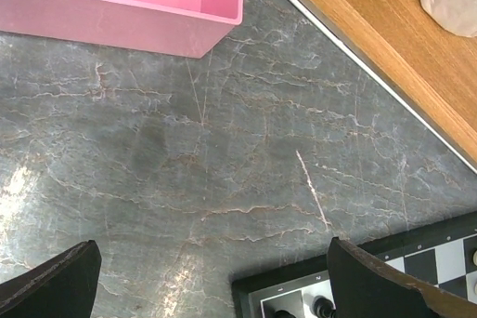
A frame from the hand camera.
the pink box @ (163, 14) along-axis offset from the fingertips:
4.5 in
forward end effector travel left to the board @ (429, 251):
3.8 in
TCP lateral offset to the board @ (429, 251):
right by 7.0 in
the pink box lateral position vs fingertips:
left by 1.0 in
